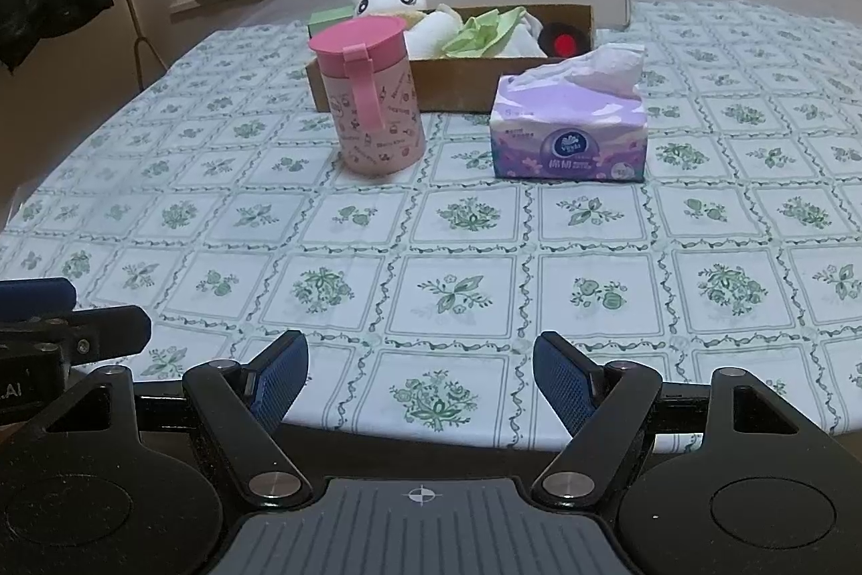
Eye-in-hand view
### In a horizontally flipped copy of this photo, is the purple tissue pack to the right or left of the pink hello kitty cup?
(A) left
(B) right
(A)

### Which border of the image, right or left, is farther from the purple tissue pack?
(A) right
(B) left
(B)

